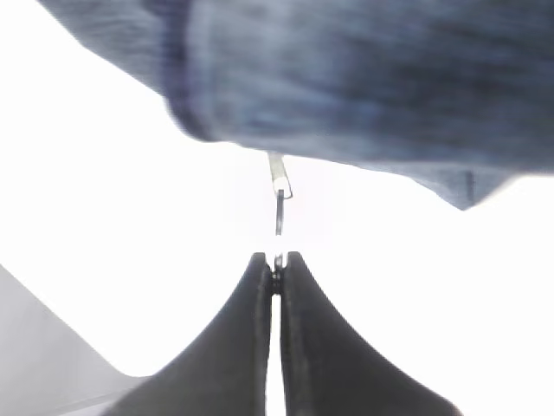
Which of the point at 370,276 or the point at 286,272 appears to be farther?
the point at 370,276

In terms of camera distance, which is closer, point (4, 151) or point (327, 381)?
point (327, 381)

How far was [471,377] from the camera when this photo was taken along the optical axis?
0.558ft

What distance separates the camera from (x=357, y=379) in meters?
0.06

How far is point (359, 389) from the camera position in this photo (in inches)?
2.38

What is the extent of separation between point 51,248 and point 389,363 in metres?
0.34

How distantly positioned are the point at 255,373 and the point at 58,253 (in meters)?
0.32

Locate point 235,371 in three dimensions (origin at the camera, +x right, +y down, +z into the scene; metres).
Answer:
(-0.007, 0.028, 0.066)

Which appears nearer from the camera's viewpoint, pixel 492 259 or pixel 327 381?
pixel 327 381

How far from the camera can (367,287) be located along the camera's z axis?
0.651ft

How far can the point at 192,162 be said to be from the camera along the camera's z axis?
270mm

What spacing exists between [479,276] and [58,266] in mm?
304

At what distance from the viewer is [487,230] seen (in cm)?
17.2

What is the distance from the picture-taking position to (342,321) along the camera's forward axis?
0.271 feet

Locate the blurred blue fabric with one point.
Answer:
(363, 79)

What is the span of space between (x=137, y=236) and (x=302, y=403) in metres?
0.26

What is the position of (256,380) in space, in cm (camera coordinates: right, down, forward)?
(-0.3, 2.8, 6.3)

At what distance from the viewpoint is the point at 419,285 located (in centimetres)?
18.6
